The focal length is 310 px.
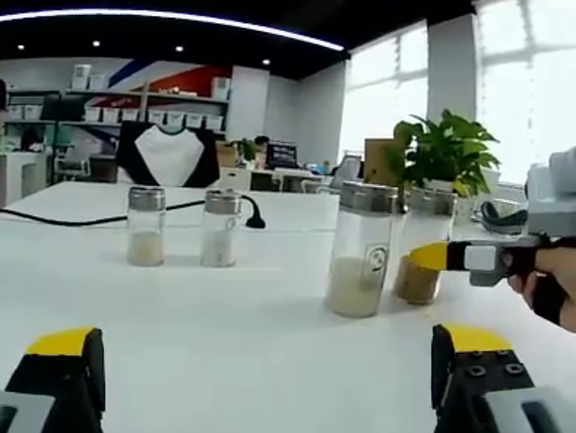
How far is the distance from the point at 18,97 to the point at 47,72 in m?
0.714

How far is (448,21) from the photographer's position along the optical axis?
7.724 ft

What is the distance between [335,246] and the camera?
0.910 ft

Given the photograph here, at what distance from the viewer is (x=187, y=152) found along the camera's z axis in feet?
4.188

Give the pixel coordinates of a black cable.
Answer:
(78, 224)

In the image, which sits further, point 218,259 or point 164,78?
point 164,78

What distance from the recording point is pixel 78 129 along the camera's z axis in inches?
163.47

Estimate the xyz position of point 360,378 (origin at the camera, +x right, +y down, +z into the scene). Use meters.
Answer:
(0.050, 0.109, 0.183)

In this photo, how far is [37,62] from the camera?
3.557 m

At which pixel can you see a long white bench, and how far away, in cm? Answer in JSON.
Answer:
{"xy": [231, 331], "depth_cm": 22.8}

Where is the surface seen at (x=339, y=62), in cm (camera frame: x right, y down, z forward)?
(85.3, -242.6, 438.0)

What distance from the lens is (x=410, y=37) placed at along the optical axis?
9.754 ft

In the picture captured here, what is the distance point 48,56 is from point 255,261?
591.1cm

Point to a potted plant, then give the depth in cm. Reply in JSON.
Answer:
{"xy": [446, 152], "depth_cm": 82.2}

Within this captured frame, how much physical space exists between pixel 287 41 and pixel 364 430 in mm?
5291

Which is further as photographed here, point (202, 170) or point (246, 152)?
point (246, 152)

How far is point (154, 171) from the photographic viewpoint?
116.6cm

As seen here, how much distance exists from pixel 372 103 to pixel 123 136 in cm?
338.6

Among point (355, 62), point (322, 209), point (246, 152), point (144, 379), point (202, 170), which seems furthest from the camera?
point (355, 62)

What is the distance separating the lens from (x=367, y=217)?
0.253 m
